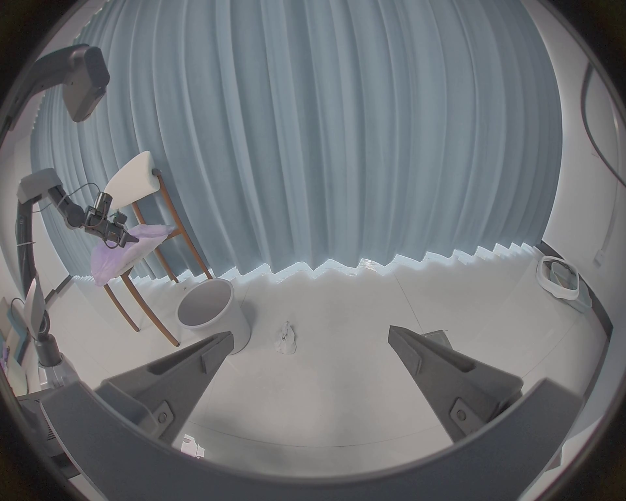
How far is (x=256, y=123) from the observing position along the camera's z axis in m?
0.552

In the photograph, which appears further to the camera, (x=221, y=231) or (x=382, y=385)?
(x=221, y=231)

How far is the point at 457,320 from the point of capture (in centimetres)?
54.9

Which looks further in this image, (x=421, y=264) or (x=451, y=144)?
(x=421, y=264)

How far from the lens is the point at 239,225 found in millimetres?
824

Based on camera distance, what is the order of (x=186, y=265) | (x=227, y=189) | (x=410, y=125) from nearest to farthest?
1. (x=410, y=125)
2. (x=227, y=189)
3. (x=186, y=265)

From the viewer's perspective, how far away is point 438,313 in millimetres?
602

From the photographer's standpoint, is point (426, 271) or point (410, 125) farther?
point (426, 271)

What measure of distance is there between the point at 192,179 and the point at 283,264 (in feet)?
2.149

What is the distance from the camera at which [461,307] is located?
59.4 cm

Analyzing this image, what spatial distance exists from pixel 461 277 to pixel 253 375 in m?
1.105

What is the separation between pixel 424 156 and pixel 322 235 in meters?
0.618

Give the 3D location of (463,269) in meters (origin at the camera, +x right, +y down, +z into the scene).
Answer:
(0.891, 0.109, 0.782)

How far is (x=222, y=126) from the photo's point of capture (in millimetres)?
569

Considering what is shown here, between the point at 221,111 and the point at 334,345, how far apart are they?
104.9 cm

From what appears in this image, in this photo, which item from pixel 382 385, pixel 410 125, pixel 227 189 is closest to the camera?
pixel 382 385

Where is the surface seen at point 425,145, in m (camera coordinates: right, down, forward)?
(0.490, -0.455, 0.570)

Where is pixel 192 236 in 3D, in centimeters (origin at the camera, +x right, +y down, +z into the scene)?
(-66.7, -7.8, 81.8)

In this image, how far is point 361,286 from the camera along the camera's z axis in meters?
0.808

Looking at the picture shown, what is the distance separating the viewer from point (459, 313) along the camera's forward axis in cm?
57.0

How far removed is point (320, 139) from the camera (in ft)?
2.044

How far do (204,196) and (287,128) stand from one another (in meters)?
0.529

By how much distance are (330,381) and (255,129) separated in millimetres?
962
